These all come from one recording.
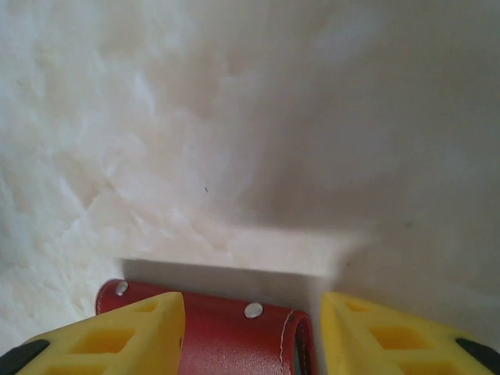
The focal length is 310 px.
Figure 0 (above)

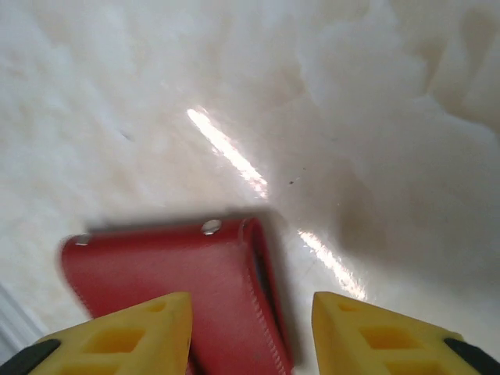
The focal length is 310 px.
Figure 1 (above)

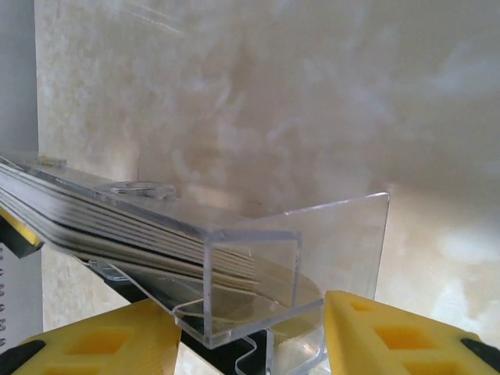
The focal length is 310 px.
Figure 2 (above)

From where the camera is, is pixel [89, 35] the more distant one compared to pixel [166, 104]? Yes
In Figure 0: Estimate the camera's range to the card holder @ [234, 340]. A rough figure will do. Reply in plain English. About 10 centimetres from the camera.
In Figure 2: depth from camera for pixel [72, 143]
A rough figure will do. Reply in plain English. Around 34 centimetres.
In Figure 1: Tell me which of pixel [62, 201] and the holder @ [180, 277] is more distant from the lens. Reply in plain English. Pixel [62, 201] is more distant.
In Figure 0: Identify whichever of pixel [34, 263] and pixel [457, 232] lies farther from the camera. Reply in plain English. It's pixel [34, 263].
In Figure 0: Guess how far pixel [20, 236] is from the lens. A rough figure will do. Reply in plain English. 22 centimetres from the camera.
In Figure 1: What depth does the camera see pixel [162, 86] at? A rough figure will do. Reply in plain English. It's about 12 centimetres away.
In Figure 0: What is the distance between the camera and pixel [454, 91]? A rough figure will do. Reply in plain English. Roughly 7 centimetres.
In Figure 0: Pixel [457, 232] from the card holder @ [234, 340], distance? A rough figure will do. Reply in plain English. Around 7 centimetres, point to point.
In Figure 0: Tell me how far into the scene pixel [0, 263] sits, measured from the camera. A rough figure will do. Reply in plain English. 25 centimetres from the camera.
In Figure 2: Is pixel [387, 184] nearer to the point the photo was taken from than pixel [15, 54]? Yes
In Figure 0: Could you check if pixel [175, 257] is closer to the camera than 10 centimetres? No
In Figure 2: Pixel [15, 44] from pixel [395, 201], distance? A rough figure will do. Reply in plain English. Roughly 56 centimetres.
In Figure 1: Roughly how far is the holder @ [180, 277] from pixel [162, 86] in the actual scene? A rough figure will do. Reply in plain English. Somewhere around 7 centimetres.
